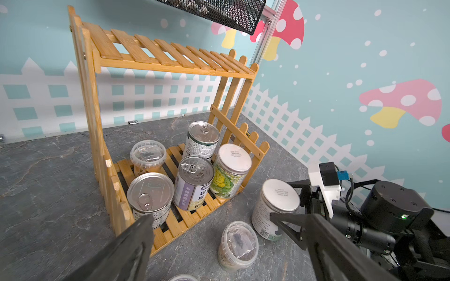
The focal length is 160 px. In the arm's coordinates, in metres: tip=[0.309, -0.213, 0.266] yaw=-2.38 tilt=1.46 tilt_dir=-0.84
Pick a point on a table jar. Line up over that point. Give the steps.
Table jar: at (277, 201)
Where the gripper would land: below the image
Offset right in the image ≈ 0.161 m
Offset up in the image ≈ 0.154 m
Image right, in the arm's axes = (cos(yaw), sin(yaw)) = (cos(-2.38), sin(-2.38)) = (-0.724, -0.690)
Image up, in the arm's axes = (-sin(yaw), cos(yaw)) = (0.690, -0.724)
Move = offset right · image right + offset up · image up = 0.161 · (-0.724, -0.690) + 0.154 · (0.690, -0.724) = (-0.010, -0.223) m
Target = tip + move = (0.309, -0.213) + (-0.010, -0.223) = (0.299, -0.436) m
Length of the move = √((-0.010)² + (-0.223)²) = 0.223 m
Lined up before the move (within 0.02 m)? 0.223 ≥ 0.02, so no
